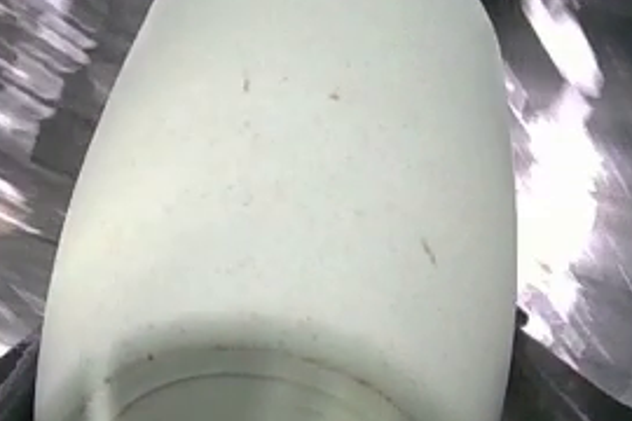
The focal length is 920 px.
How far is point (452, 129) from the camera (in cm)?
12.4
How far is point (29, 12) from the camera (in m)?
0.328
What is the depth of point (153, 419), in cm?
10.4
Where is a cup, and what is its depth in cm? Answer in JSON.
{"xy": [289, 242], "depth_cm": 10.3}
